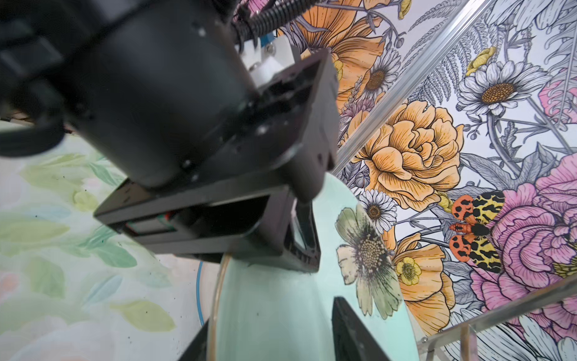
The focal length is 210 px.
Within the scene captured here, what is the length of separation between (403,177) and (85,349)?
66.0 cm

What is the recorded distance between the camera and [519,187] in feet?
1.39

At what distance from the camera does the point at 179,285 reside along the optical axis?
0.25 meters

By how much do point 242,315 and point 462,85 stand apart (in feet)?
2.19

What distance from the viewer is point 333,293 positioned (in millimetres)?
141

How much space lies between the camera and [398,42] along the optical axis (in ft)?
1.66

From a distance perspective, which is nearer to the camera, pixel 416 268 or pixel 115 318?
pixel 115 318

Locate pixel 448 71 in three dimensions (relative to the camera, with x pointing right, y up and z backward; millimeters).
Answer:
(396, 251, -543)

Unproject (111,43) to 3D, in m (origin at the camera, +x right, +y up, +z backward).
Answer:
(-0.036, 0.026, -0.042)

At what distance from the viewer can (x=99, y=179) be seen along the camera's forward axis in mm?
279

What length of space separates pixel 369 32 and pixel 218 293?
546 mm

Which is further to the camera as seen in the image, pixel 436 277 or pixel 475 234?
pixel 436 277

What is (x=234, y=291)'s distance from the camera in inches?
2.98

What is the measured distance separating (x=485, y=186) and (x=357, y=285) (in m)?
0.47

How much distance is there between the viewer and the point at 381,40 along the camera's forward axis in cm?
48.7

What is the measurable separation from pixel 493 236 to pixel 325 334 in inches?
20.35

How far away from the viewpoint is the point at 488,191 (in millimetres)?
455

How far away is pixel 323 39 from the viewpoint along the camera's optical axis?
0.43 metres

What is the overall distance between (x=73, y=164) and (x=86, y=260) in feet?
0.45

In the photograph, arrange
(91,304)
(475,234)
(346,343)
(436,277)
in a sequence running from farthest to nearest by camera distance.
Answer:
(436,277) > (475,234) > (91,304) > (346,343)

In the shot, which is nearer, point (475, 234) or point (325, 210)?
point (325, 210)

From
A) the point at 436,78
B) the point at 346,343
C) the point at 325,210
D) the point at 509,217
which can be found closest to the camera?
the point at 346,343

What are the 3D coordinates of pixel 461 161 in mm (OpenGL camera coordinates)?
(399, 39, -497)
